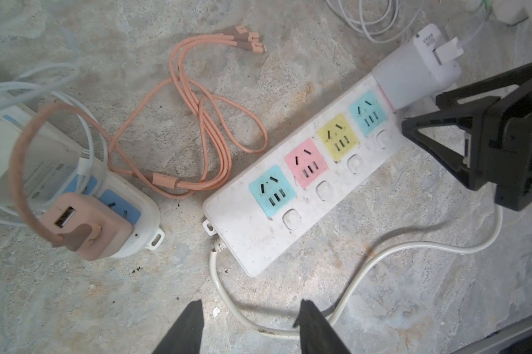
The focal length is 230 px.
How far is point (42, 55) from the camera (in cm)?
20.9
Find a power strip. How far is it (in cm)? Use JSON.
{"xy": [268, 206], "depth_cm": 21.2}
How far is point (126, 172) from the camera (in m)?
0.210
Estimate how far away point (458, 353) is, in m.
0.279
